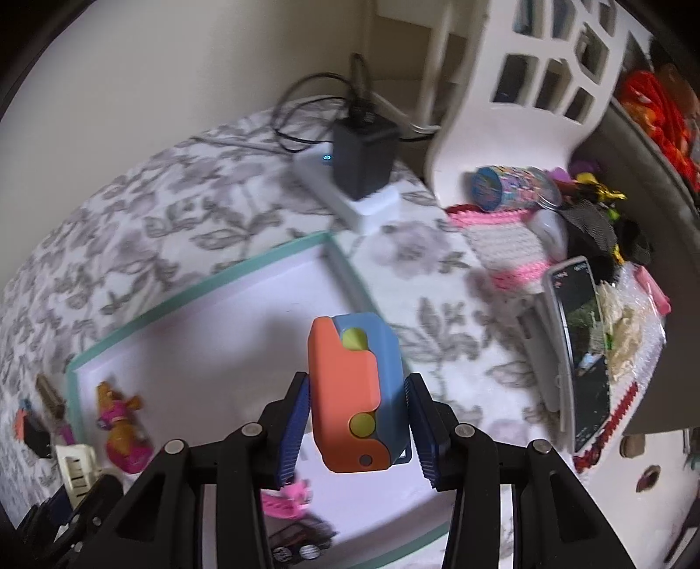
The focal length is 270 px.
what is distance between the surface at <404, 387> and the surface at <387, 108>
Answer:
Roughly 424 millimetres in a straight line.
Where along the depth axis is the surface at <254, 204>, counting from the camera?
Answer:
It's 251 millimetres away.
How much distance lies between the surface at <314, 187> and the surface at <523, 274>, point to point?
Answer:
I'd say 240 millimetres.
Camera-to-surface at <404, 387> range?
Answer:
Approximately 111 millimetres.
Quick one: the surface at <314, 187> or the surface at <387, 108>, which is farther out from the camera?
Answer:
My answer is the surface at <387, 108>.
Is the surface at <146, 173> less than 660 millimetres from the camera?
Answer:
yes
